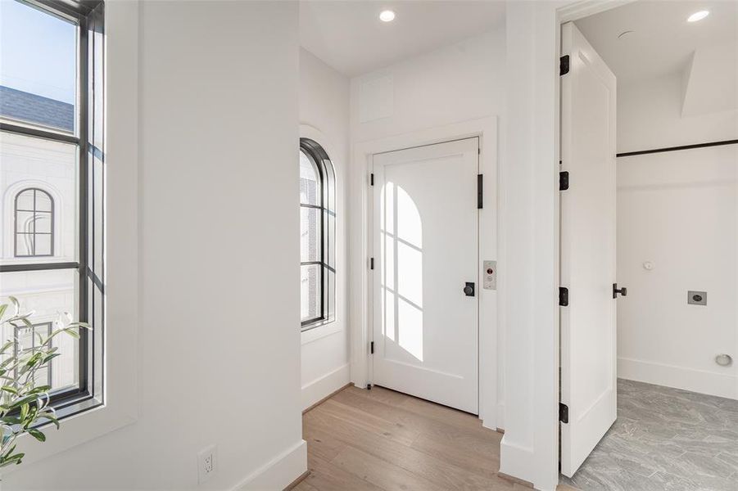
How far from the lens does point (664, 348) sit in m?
2.96

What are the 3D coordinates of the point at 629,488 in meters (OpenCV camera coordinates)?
(1.29, 1.21, 1.73)

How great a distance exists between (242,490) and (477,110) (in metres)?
2.57

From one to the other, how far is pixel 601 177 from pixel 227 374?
2.29 metres

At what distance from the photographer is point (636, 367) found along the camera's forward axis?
307 cm

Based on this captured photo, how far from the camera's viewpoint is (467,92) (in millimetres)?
2457

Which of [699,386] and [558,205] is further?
[699,386]

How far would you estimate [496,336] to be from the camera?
2.38 metres

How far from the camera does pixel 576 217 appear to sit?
5.92 ft

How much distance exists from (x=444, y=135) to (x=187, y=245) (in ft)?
6.24

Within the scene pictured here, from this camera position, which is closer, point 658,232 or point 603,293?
point 603,293

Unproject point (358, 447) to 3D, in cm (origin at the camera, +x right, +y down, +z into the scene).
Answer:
(-6, 123, 212)

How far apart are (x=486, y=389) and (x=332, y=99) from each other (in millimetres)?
2492

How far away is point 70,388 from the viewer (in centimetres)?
114

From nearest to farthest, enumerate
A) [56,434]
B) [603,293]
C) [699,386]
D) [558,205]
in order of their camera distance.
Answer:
[56,434] → [558,205] → [603,293] → [699,386]

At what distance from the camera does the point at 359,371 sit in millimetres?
3000

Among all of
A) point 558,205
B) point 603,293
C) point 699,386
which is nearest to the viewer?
point 558,205

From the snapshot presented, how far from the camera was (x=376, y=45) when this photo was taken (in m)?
2.51

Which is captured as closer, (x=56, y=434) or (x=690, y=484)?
(x=56, y=434)

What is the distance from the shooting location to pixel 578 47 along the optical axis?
6.04 feet

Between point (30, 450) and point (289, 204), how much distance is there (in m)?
1.25

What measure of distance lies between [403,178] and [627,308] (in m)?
2.34

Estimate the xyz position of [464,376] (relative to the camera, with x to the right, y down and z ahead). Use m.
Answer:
(0.70, 0.96, 2.55)
